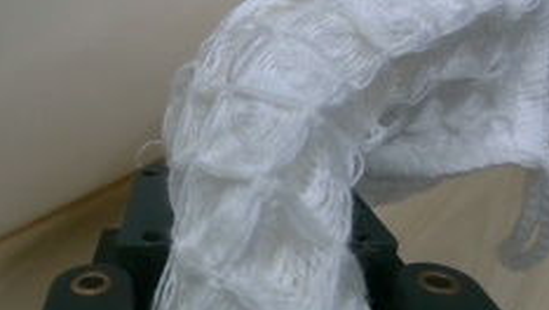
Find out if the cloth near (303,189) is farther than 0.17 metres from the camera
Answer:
no
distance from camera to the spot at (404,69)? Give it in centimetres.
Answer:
approximately 8.0 centimetres
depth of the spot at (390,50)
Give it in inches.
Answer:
approximately 3.0 inches
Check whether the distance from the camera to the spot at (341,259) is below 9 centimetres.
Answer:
yes
